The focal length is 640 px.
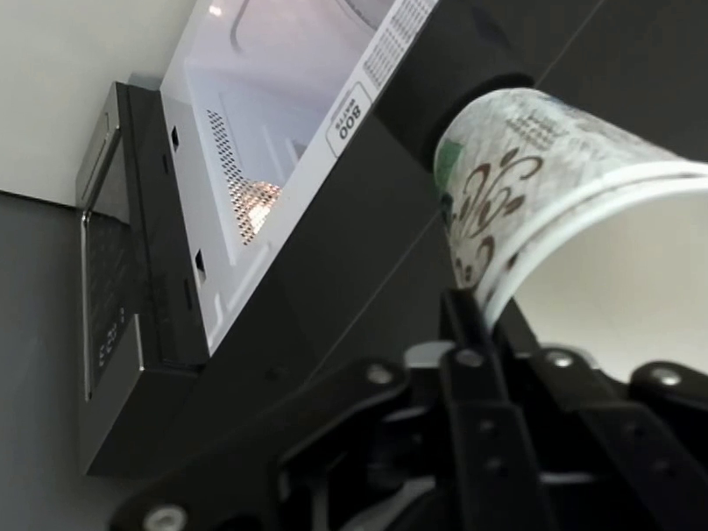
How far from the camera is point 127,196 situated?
1.348ft

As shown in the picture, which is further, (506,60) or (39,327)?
(39,327)

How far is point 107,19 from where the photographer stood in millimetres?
480

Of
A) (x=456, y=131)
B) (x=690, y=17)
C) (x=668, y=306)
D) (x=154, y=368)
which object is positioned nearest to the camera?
(x=668, y=306)

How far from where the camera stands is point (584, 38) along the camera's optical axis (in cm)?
25.8

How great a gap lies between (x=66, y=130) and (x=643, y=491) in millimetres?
542

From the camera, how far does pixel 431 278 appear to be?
1.063ft

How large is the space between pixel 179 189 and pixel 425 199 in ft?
0.671

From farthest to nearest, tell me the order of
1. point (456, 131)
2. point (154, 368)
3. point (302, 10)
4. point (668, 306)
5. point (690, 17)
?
point (302, 10) > point (154, 368) > point (690, 17) > point (456, 131) > point (668, 306)

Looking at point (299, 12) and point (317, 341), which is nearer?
point (317, 341)

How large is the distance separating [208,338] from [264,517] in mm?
260

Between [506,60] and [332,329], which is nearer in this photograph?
[506,60]

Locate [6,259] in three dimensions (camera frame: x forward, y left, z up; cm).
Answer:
(51.5, 27.7, 0.5)

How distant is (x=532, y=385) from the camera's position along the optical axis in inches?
4.88

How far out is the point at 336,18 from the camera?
1.586ft

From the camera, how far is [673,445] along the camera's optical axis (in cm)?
9.4

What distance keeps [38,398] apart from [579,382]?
420 millimetres

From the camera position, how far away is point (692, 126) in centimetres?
31.1

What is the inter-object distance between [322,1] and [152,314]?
0.269 meters

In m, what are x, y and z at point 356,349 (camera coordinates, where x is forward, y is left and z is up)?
(0.347, -0.001, -0.045)

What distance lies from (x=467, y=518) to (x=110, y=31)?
0.499 m

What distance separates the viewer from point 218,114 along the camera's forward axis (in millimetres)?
445

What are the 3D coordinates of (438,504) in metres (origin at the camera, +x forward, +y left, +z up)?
(0.089, -0.012, -0.033)
